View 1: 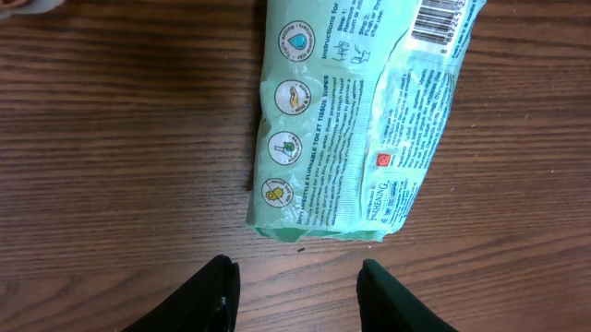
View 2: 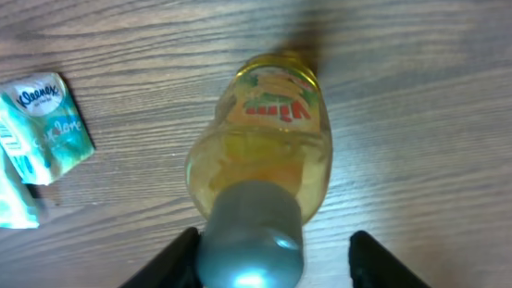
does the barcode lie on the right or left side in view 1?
right
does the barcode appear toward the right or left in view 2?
left
